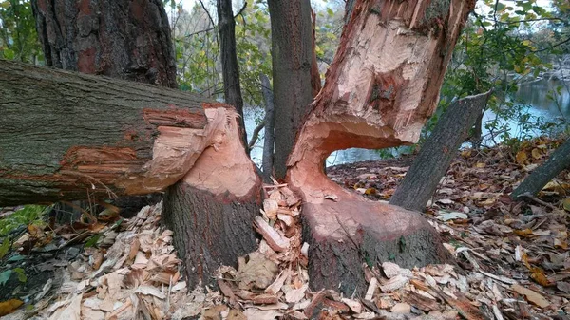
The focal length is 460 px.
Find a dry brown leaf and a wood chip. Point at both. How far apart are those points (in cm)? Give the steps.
Dry brown leaf: pixel (256, 272), depth ≈ 81.5 cm
Wood chip: pixel (531, 295), depth ≈ 87.7 cm
Difference in the image plane ≈ 52.8 cm
Depth difference = 87.7 − 81.5 = 6.2 cm
Distance = √(difference in the image plane² + depth difference²) = √(52.8² + 6.2²) = 53.2 cm
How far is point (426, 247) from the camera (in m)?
0.914
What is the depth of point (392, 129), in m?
0.822
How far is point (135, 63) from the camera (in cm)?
104.9
